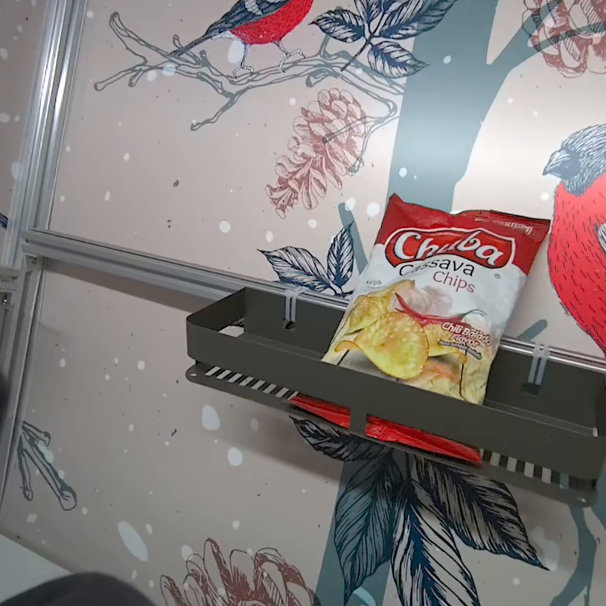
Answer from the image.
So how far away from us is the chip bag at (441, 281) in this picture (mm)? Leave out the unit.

494

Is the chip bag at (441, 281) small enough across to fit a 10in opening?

Yep

